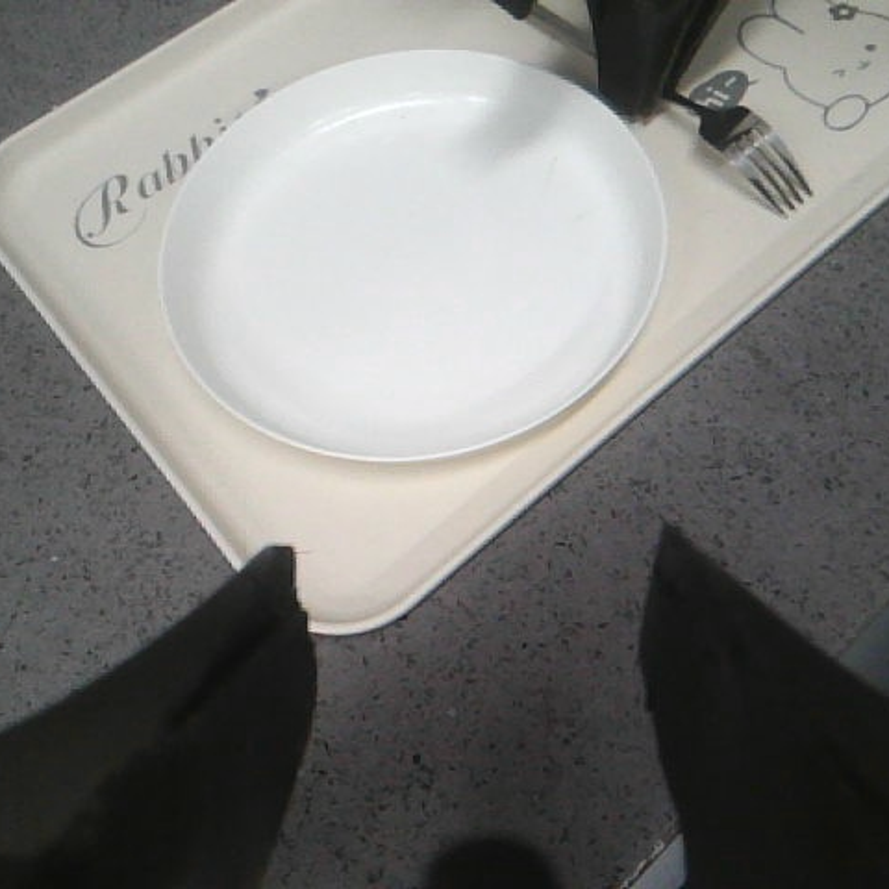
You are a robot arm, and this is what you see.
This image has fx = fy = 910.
Side to side, the width of the white plate at [415, 249] is about 18.2cm.
